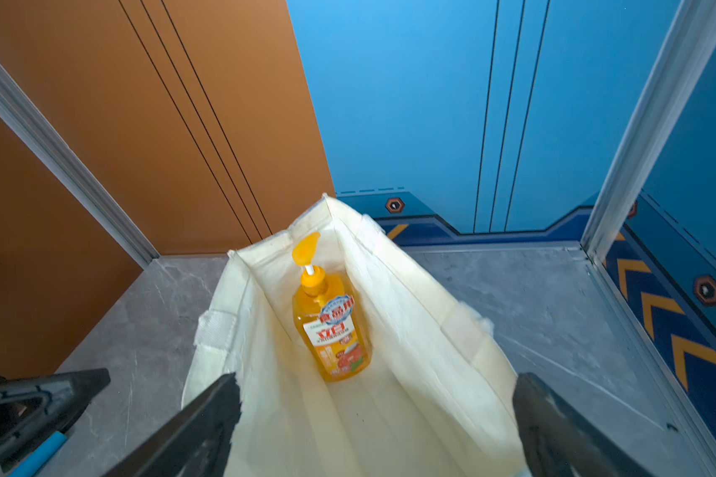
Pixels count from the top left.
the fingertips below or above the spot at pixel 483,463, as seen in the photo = above
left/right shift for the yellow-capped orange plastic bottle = 2.7 in left
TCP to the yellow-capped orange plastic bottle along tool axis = 9.2 in
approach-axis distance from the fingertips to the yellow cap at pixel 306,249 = 9.9 in
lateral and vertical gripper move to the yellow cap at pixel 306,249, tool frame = 3.7 in left / 3.8 in down
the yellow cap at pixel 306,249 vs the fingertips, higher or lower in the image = higher
